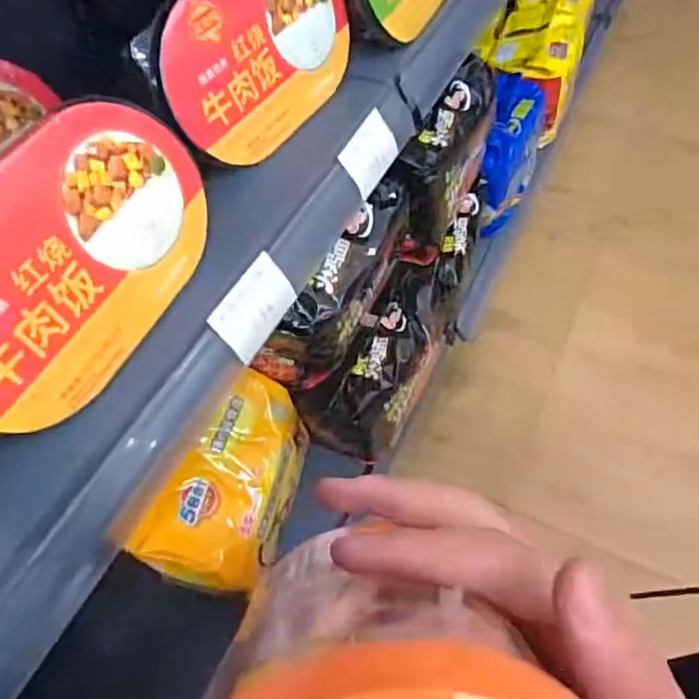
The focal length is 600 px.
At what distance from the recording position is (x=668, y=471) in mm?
933

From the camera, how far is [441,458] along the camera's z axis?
3.212 feet

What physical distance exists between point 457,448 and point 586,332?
287 millimetres

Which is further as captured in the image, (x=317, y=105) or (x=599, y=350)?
(x=599, y=350)

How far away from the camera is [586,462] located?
3.178 ft

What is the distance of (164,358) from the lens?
394 mm

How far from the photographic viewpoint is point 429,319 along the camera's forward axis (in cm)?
69.1

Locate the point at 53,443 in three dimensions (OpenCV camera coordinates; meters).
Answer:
(-0.168, 0.053, 0.359)

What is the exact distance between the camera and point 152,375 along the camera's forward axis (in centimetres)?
38.9

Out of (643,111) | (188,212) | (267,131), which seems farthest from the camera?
(643,111)

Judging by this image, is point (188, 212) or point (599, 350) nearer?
point (188, 212)

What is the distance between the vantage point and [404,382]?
0.672 meters

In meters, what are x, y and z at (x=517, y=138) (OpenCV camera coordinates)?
(0.244, -0.305, 0.841)

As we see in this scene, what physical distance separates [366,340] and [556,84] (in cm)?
56.6

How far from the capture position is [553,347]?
38.28 inches

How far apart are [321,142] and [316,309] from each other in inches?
5.67

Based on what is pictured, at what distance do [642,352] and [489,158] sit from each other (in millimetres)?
420

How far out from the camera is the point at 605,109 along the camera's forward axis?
129.5 centimetres

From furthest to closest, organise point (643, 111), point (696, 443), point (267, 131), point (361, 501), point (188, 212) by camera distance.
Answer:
point (643, 111), point (696, 443), point (267, 131), point (188, 212), point (361, 501)

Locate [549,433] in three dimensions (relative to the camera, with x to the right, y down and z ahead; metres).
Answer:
(0.333, 0.137, 0.983)

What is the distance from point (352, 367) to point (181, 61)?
344mm

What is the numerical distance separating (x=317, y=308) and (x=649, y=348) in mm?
661

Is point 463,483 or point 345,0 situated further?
point 463,483
